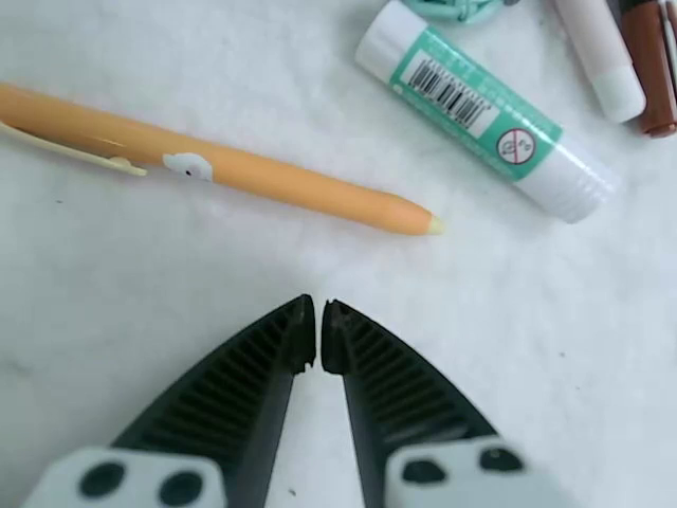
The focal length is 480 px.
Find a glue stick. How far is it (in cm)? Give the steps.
Location: (487, 111)
Endpoints: (370, 26), (597, 205)
Size in the image = sqrt((597 - 370)^2 + (205 - 26)^2) = 289 px
Actual size ≈ 8.9 cm
Depth = focal length * actual size / size in the image = 480 * 8.9 / 289 = 14.8 cm
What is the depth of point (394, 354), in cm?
11.2
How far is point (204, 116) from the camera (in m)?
0.14
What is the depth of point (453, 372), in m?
0.15
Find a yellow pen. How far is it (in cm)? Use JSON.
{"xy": [213, 161], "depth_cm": 13.2}
